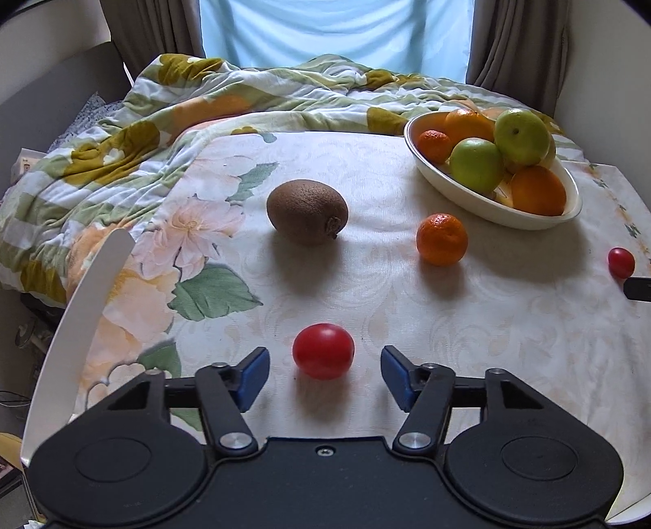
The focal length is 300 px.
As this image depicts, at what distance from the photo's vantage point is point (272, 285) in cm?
20.3

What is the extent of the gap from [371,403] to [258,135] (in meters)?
0.321

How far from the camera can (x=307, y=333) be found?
158 millimetres

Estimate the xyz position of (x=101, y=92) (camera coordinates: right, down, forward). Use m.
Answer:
(-1.020, -0.873, 0.882)

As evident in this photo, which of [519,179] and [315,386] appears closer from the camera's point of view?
[315,386]

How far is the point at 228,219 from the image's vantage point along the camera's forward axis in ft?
0.799

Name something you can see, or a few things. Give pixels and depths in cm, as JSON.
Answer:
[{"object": "mandarin", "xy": [442, 239], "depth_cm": 18.9}, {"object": "red tomato", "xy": [324, 350], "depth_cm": 15.2}]

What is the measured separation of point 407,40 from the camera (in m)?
1.049

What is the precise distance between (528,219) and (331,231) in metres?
0.155

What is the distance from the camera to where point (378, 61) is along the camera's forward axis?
1.157 meters

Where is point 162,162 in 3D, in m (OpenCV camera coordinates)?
(-0.436, -0.326, 0.681)

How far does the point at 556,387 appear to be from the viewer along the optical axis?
148mm

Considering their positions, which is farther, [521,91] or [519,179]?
[521,91]

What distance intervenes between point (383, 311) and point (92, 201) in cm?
77.0

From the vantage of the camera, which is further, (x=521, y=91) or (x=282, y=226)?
(x=521, y=91)

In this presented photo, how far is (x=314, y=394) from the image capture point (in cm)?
16.0

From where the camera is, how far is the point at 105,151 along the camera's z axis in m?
0.654

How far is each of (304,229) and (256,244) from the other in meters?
0.048
